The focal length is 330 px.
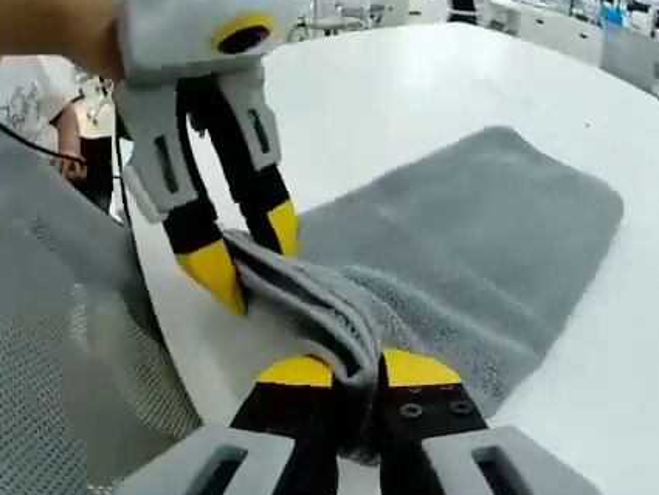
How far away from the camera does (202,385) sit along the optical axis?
17.5 cm

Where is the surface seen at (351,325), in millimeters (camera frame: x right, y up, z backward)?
(8, -29, -120)

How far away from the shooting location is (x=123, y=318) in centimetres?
19.9

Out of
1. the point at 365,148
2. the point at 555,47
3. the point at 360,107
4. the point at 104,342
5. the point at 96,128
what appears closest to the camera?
the point at 104,342

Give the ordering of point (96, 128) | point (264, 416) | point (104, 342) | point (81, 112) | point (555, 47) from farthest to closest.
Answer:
point (81, 112)
point (96, 128)
point (555, 47)
point (104, 342)
point (264, 416)

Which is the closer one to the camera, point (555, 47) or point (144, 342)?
point (144, 342)

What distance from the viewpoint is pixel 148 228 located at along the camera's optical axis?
0.270 meters

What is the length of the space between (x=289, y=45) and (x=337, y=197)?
2.033ft

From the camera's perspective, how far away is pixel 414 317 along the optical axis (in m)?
0.179

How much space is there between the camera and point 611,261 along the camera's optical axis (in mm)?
200

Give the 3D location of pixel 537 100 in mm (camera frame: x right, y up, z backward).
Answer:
(342, 234, -419)

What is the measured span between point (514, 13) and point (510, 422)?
3.182 m

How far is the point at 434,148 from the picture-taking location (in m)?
0.324

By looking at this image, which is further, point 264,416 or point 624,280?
point 624,280

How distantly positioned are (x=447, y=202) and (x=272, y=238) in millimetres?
145

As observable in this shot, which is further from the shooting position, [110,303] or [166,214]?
[110,303]

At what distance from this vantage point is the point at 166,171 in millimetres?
135

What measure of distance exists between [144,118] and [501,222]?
9.70 inches

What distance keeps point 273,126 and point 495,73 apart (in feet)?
1.793

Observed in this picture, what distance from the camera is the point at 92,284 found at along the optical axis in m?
0.200

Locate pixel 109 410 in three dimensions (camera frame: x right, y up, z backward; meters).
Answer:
(-0.125, -0.097, -0.138)

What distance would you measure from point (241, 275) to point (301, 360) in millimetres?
82

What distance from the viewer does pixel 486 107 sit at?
392 millimetres
